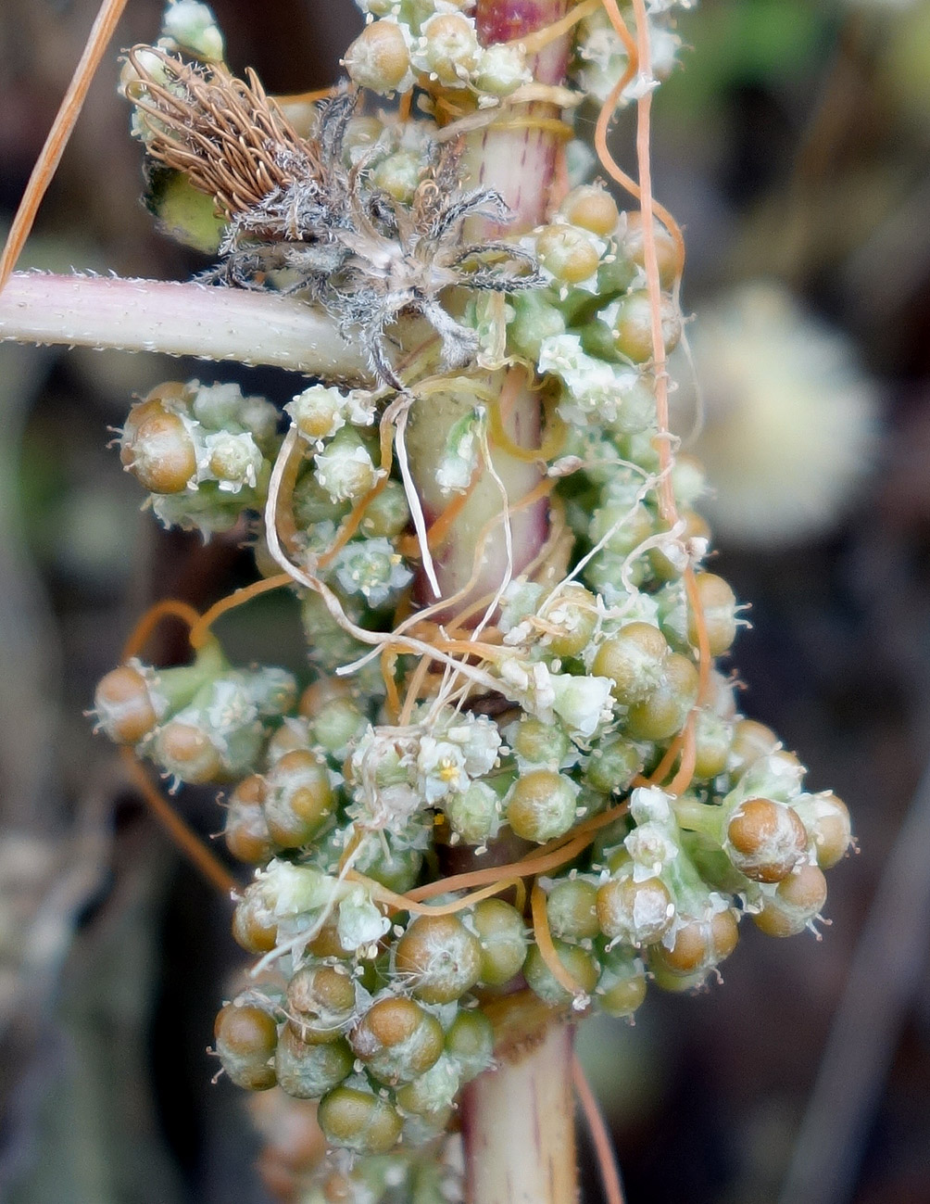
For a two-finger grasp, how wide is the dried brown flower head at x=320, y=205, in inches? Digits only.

0.3

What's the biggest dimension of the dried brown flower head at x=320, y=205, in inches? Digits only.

0.6

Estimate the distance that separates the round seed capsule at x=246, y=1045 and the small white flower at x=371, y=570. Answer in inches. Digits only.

0.7

